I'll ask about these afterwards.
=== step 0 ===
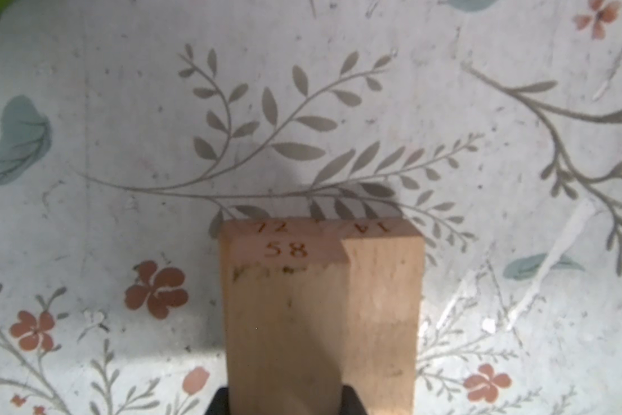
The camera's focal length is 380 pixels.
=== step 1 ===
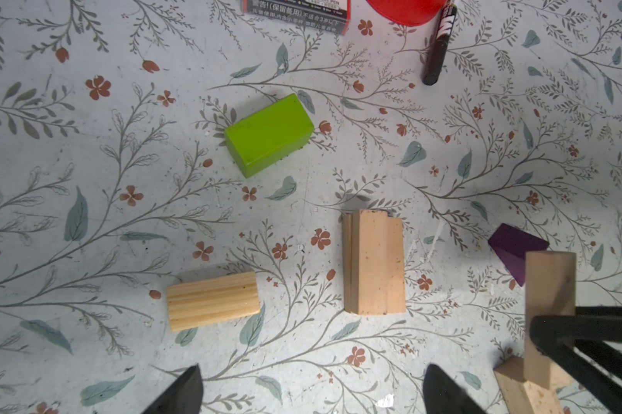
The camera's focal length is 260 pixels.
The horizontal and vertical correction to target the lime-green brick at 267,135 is 3.0 centimetres to the left and 6.1 centimetres up.
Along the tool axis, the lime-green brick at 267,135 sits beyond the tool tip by 13.9 centimetres.
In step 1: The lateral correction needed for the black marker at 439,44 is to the right.
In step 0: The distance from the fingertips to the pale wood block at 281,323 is 3.1 centimetres.
